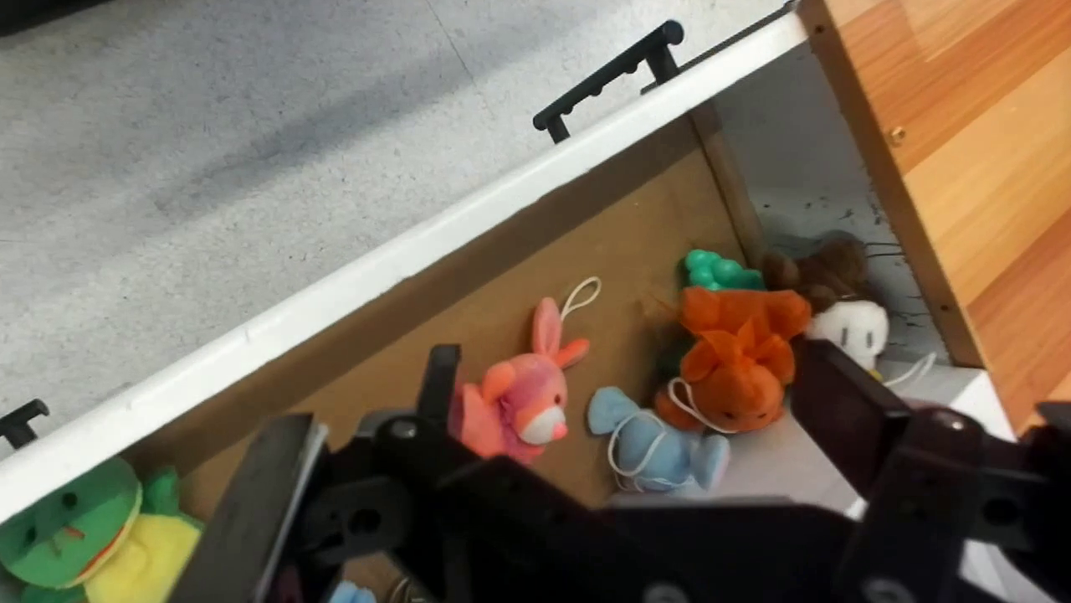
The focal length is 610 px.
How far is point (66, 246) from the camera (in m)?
0.62
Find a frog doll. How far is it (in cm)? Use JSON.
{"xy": [98, 545], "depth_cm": 18.3}
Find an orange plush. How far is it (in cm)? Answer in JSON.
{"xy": [738, 365], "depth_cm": 25.2}
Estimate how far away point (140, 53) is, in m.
0.64
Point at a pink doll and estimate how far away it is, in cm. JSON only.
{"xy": [507, 413], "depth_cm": 24.0}
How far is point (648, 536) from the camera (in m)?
0.08
